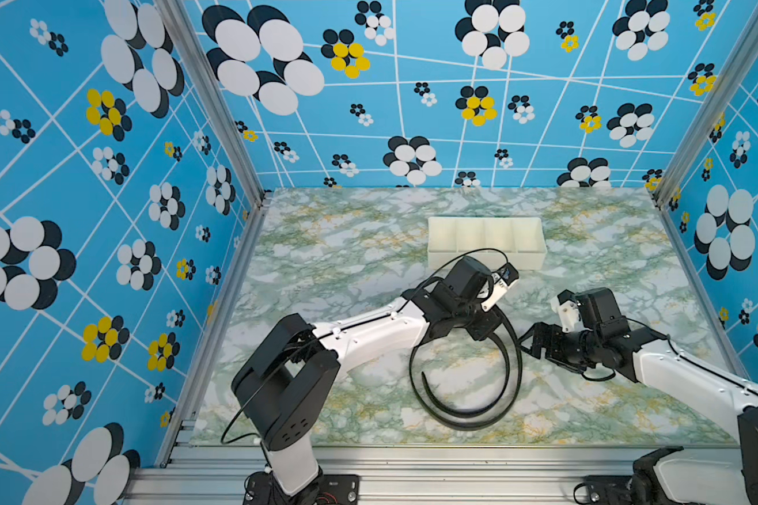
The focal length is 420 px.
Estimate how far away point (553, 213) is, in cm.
118.9
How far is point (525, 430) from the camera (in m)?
0.830
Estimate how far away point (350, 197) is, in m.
1.235
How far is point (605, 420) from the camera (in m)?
0.843
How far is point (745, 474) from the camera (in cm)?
45.6
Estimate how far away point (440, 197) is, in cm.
123.0
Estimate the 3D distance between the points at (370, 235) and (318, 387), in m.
0.707
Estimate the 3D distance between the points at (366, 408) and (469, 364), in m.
0.231
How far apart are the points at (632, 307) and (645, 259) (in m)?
0.156
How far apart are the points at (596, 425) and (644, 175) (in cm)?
72.1
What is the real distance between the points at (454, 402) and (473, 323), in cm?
20.4
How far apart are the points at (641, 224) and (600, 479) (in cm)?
67.2
